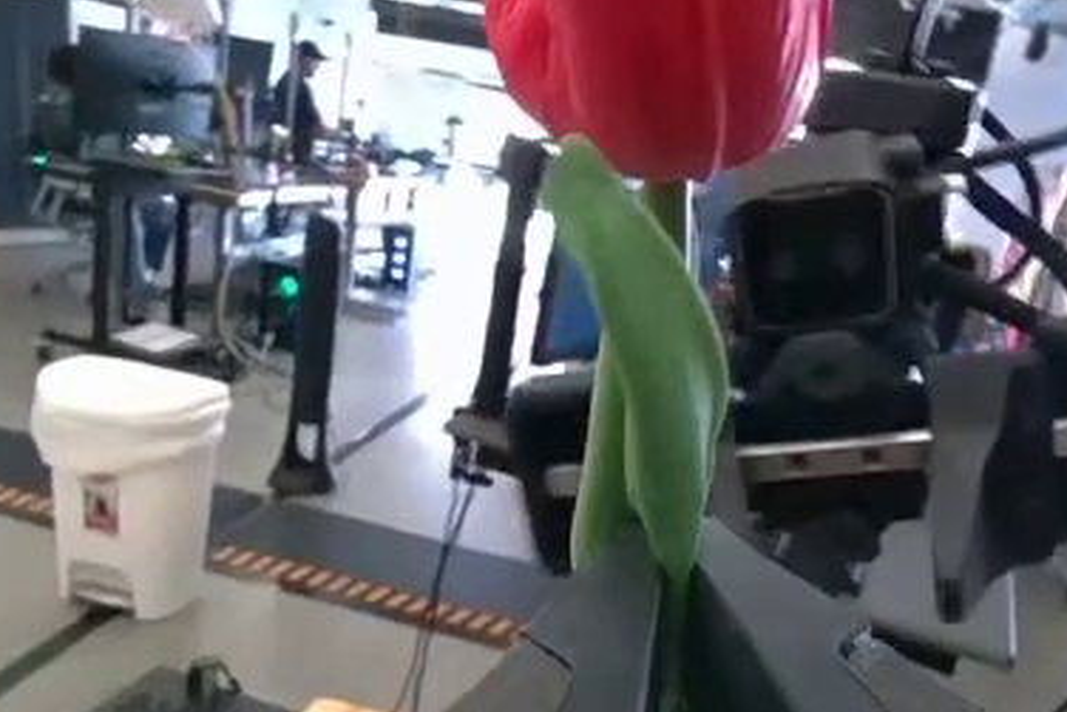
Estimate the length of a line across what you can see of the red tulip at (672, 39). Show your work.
Physical span: about 3.2 cm
Opposite edges: (489, 39), (824, 39)
Span in the image = 824 - 489 = 335 px
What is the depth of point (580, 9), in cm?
7.7
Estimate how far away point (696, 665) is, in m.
0.094
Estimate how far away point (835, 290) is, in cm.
25.7
